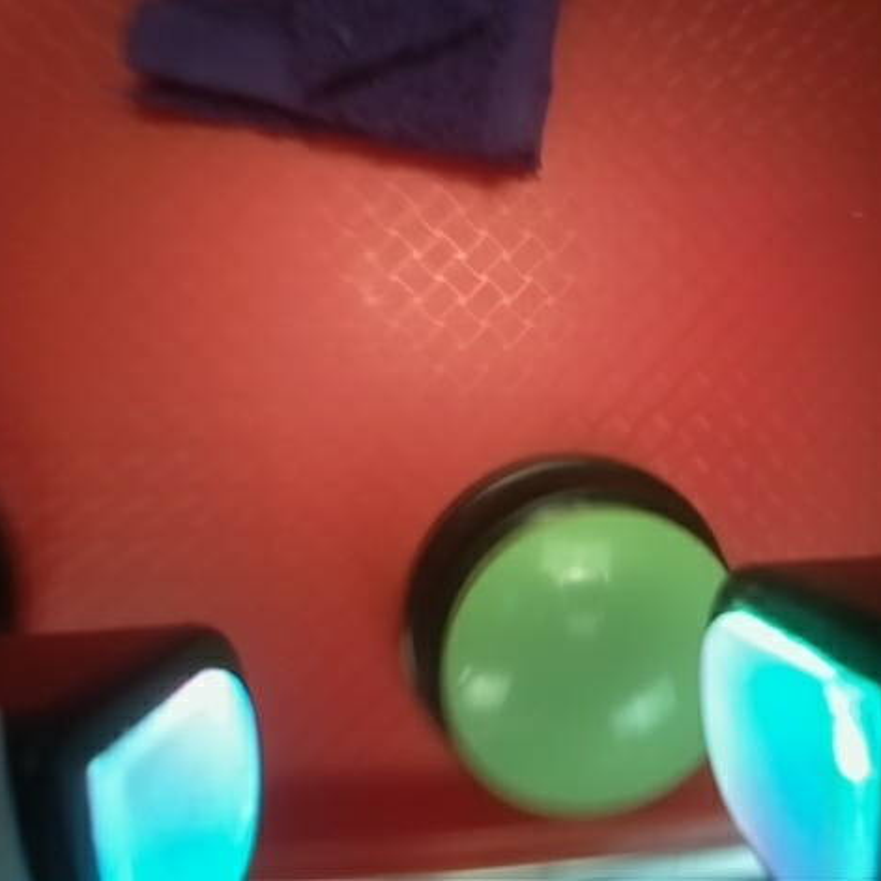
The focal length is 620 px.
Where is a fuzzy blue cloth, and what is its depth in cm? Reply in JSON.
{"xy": [436, 68], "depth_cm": 14.3}
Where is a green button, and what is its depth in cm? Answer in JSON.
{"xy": [582, 614], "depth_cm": 13.8}
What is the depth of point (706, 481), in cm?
17.5
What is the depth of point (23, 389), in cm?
15.1
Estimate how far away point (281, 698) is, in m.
0.16
